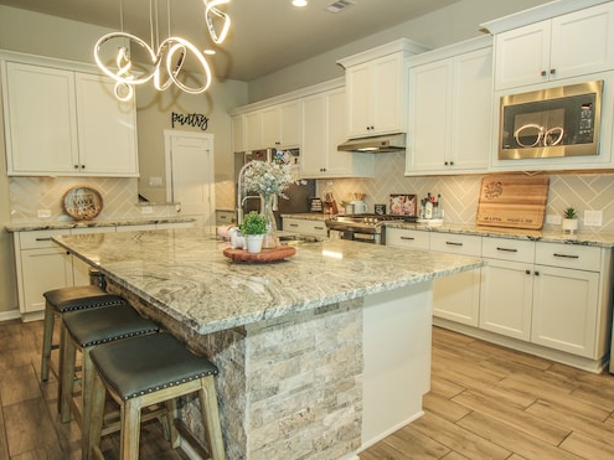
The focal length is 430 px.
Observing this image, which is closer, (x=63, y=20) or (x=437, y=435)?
(x=437, y=435)

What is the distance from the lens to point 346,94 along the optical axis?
475 cm

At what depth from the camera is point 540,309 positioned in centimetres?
309

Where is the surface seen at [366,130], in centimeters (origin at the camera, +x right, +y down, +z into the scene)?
(63, -105, 454)

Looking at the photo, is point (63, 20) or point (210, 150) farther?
point (210, 150)

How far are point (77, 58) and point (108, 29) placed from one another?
49 centimetres

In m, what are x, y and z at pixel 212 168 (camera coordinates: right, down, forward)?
(-1.44, -0.95, 6.70)

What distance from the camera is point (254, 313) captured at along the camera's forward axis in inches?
49.9

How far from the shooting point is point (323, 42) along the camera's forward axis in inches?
207

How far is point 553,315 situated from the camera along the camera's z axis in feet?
9.90

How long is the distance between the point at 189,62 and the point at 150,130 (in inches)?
42.4

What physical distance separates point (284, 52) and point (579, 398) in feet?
16.2

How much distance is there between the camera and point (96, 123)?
4.70 meters

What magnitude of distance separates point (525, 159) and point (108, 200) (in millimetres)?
4385

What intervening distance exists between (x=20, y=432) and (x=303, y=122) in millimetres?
4320

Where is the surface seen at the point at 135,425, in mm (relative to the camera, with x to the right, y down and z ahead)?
(-577, 664, 1467)

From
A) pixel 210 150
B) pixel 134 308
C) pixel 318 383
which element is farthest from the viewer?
pixel 210 150

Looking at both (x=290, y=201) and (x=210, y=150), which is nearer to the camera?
(x=290, y=201)

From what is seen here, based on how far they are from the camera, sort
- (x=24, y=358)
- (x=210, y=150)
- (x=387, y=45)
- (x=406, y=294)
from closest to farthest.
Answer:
(x=406, y=294) < (x=24, y=358) < (x=387, y=45) < (x=210, y=150)

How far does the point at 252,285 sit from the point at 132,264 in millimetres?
830

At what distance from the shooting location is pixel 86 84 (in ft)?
15.1

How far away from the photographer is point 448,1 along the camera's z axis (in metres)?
4.04

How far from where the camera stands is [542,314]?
3.08 metres
